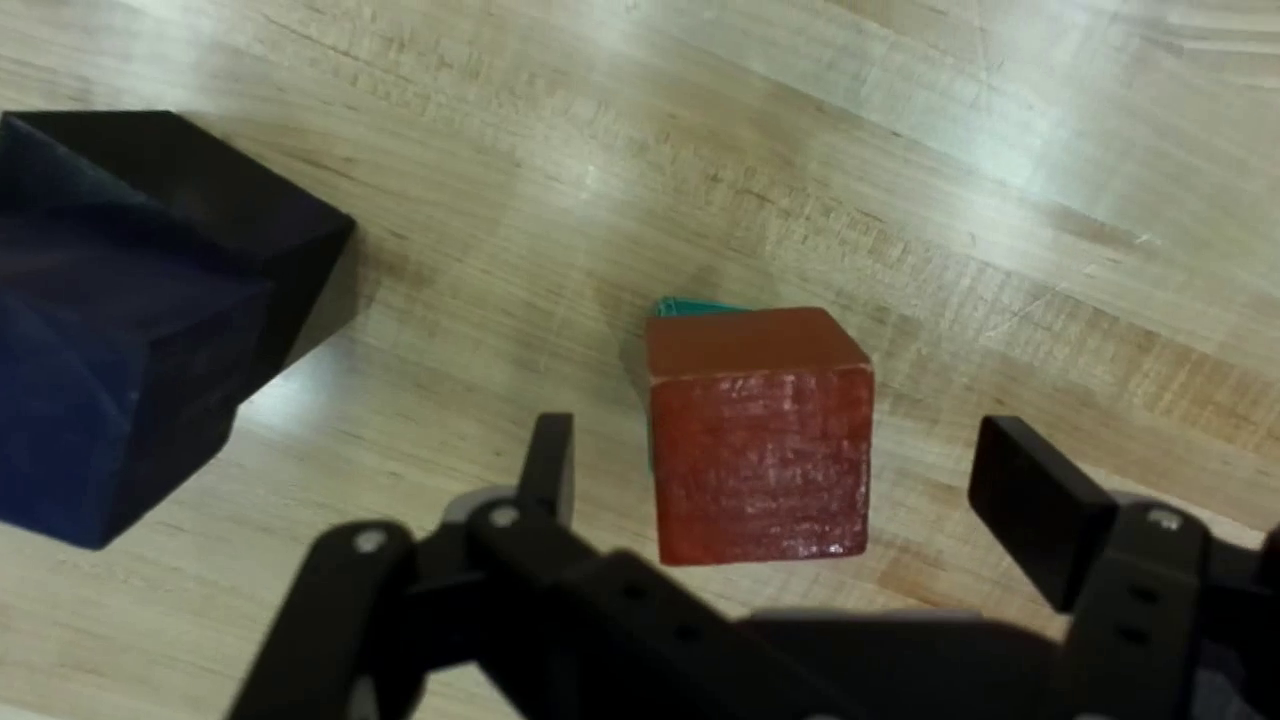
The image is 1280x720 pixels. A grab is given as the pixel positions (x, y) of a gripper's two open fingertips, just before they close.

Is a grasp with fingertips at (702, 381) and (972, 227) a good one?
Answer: No

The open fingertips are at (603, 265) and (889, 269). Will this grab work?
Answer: No

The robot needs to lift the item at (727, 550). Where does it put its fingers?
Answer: [[610, 425], [880, 415]]

